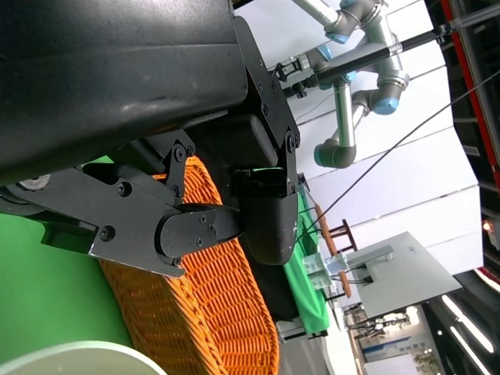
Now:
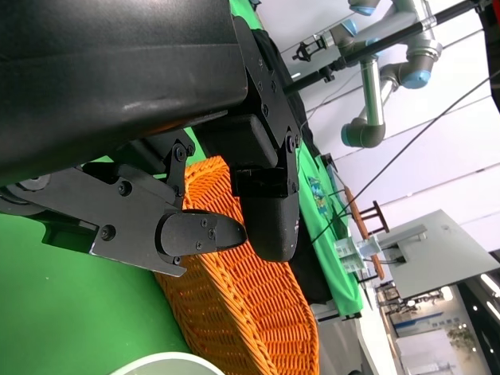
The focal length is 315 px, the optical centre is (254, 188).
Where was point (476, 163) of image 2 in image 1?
[438, 189]
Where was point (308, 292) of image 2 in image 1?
[274, 308]
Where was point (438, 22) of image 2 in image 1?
[403, 49]
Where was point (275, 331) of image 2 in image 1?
[234, 342]
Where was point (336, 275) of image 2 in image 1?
[303, 290]
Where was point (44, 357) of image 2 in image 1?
out of view
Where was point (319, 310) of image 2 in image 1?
[286, 327]
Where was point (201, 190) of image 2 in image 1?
hidden
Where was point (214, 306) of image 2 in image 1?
[166, 306]
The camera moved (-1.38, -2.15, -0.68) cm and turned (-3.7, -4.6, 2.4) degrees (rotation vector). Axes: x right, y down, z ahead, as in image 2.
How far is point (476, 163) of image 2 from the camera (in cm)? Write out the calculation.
In image 1: (438, 189)
Lens distortion: small
Corrected for the turn = (438, 189) rotated by (3.7, 4.6, -2.4) degrees = (474, 159)
Disparity in y = 159 − 163 = -4 px, too small to triangulate
Depth ≈ 175.1 cm
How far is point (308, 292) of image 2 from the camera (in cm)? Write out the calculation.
In image 1: (274, 308)
Lens distortion: small
Corrected for the turn = (274, 308) rotated by (3.7, 4.6, -2.4) degrees = (303, 285)
Disparity in y = 285 − 292 = -7 px, too small to triangulate
Depth ≈ 93.0 cm
